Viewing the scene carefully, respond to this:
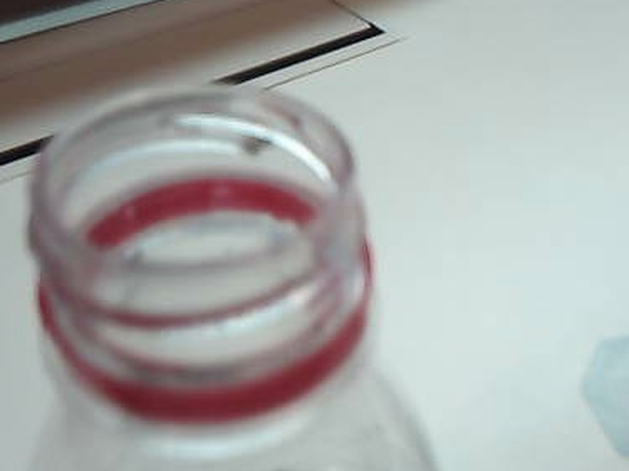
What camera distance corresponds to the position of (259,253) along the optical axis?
393 millimetres

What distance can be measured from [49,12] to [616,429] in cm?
46.5

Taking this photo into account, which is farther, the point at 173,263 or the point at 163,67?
the point at 163,67

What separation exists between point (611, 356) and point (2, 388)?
0.881 feet

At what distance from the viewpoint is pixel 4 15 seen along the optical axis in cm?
54.0

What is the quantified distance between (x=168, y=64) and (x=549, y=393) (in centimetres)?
35.9

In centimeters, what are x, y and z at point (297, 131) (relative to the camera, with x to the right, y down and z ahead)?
(-1.0, -6.4, 47.9)

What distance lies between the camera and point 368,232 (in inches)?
15.88

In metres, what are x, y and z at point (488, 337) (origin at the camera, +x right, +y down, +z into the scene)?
(0.081, 0.048, 0.347)

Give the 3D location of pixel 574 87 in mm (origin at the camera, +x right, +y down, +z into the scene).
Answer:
(179, -102, 519)

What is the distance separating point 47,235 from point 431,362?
0.212 metres

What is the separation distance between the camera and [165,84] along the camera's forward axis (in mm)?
530

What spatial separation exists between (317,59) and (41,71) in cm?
18.8

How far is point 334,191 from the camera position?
1.410 feet

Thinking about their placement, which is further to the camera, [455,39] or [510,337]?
[455,39]

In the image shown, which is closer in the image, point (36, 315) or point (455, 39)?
point (36, 315)

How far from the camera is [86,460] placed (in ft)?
1.005

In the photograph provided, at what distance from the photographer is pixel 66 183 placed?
44.5cm

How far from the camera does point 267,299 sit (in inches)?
14.55

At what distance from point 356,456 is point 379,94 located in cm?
28.3

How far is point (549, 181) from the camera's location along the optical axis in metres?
0.434
